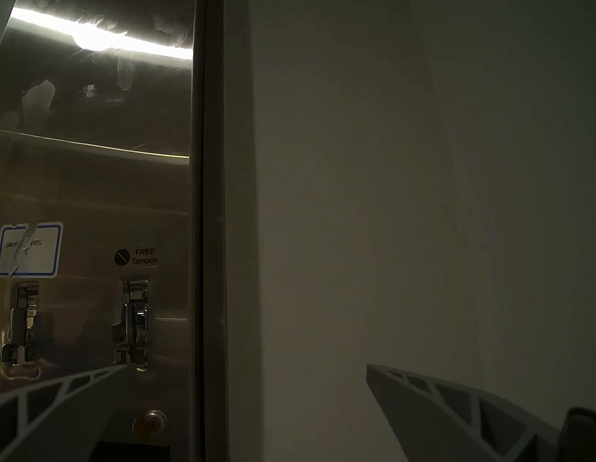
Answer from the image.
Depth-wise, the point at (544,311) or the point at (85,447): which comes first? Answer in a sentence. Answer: Looking at the point at (544,311) and the point at (85,447), the camera sits closer to the point at (85,447).
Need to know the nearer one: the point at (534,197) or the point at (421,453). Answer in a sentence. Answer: Of the two, the point at (534,197) and the point at (421,453), the one nearest the camera is the point at (421,453).
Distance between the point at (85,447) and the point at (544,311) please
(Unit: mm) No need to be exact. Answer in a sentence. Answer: Measured point to point, the point at (85,447) and the point at (544,311) are 406 millimetres apart.
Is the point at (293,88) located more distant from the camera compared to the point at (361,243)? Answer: Yes.
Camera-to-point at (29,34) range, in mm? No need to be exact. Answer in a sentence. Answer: From the viewpoint of this photo, the point at (29,34) is 411 millimetres away.
